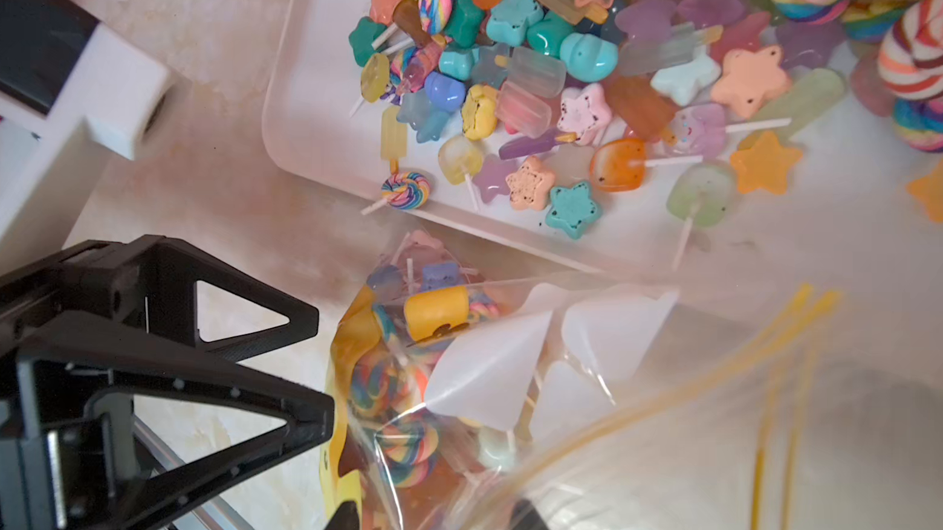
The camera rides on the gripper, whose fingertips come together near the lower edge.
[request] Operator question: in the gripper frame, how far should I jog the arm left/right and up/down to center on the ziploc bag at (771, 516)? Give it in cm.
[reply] 13.1 right, then 5.4 down
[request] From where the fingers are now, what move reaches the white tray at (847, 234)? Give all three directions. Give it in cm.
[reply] 15.0 right, then 4.0 up, then 7.9 forward
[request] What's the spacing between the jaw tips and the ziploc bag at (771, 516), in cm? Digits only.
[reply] 14.8
